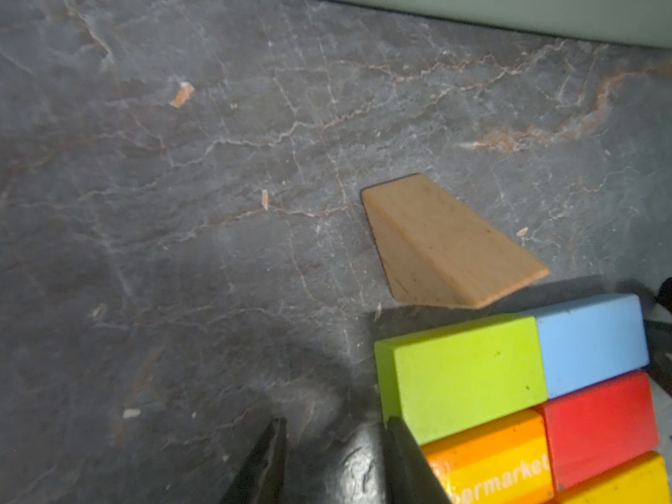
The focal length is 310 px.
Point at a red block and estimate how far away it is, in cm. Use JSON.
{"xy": [602, 429], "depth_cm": 12.2}
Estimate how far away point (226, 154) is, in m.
0.100
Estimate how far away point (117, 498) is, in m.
0.083
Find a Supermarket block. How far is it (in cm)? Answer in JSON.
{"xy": [491, 467], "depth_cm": 10.5}
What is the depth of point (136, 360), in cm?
8.7
